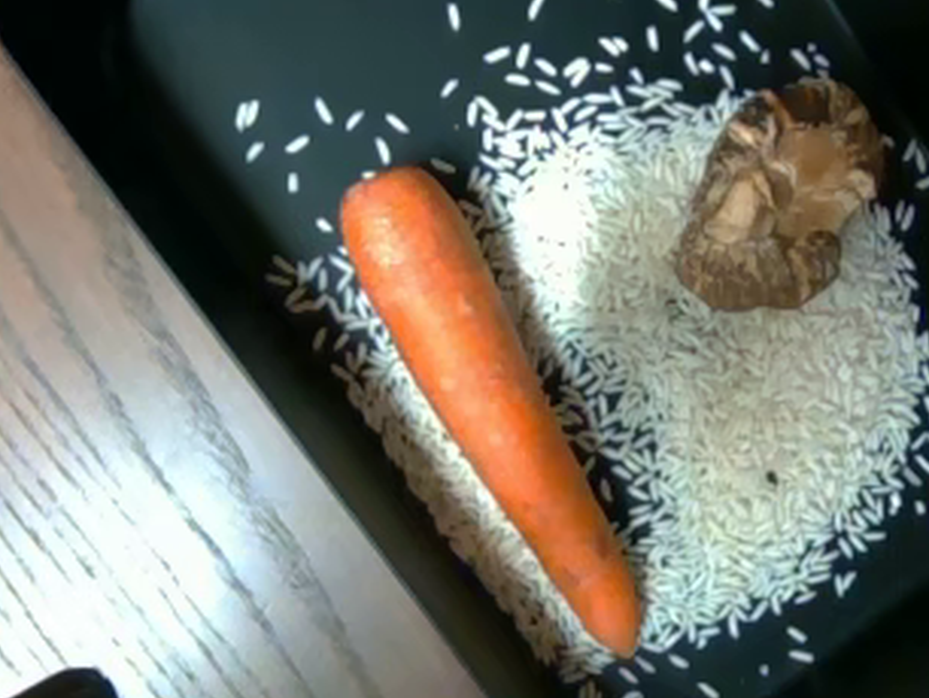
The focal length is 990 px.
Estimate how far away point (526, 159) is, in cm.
25.7
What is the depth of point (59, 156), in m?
0.247
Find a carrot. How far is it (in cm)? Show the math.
Location: (408, 235)
Opposite edges: (377, 181), (611, 648)
Span in pixels = sqrt((611 - 377)**2 + (648 - 181)**2) = 522 px
Actual span ~ 13.1 cm
Distance = focal length * actual span / span in pixels = 990 * 13.1 / 522 = 24.8 cm
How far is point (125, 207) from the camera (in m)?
0.218
